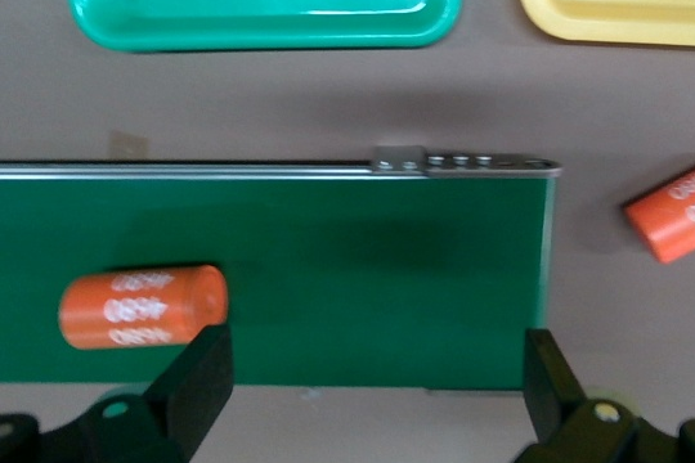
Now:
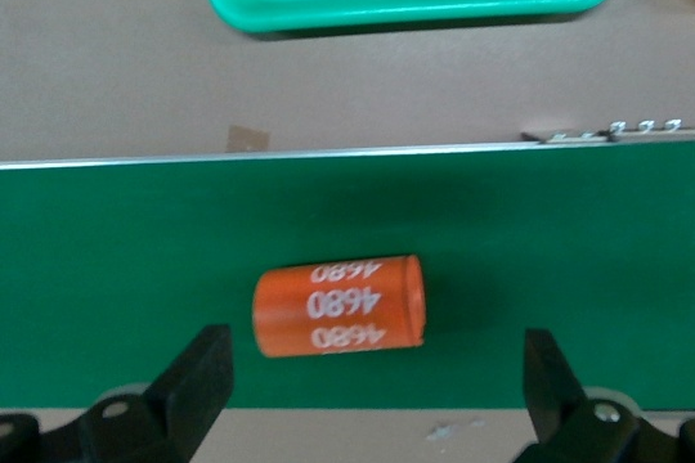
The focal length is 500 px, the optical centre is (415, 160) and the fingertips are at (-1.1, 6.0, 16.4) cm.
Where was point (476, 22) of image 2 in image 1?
[333, 48]
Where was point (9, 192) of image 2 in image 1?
out of view
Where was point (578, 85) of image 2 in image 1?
[424, 107]
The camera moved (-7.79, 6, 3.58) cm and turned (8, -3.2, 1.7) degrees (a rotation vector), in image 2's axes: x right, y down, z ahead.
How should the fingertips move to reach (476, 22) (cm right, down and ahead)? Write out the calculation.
Same point in image 1: (333, 48)
Lens distortion: small
Corrected for the turn = (333, 48) rotated by (-8, 3.2, -1.7) degrees = (361, 122)
Parallax in x = 361 - 476 = -115 px
Pixels from centre = 361 - 415 = -54 px
Depth = (focal length · move right - pixels from centre · move ahead) / parallax = (500 · (-7.79) - (-54) · 3.58) / (-115) = (-3895 - (-193.32)) / (-115) = -3701.68 / (-115) = 32.2 cm
Right of the camera = (x - centre x) · depth / focal length = (476 - 415) · 32.2 / 500 = 3.9 cm
Down from the camera = (y - centre y) · depth / focal length = (22 - 160) · 32.2 / 500 = -8.9 cm
Offset = (right, down, depth) - fingertips = (3.9, -8.9, 32.2) - (-1.1, 6.0, 16.4) = (5.0, -14.9, 15.8) cm
Between the fingers? no
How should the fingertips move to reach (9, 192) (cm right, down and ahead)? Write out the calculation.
Same point in image 1: out of view, so can't triangulate
Depth by eye ≈ 28.3 cm
Right of the camera ≈ -23.3 cm
Down from the camera ≈ 1.8 cm
Offset = (right, down, depth) - fingertips = (-23.3, 1.8, 28.3) - (-1.1, 6.0, 16.4) = (-22.2, -4.2, 11.9) cm
Between the fingers? no
